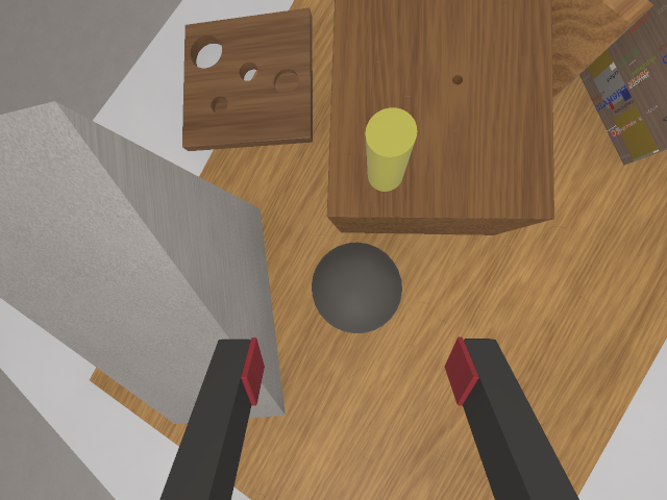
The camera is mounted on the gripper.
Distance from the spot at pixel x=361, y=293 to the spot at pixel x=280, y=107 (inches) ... 6
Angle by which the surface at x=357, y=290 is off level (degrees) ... 6
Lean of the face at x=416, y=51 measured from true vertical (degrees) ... 90
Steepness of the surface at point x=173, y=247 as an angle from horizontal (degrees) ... 90
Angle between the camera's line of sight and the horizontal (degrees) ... 81
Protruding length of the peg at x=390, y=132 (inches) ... 2
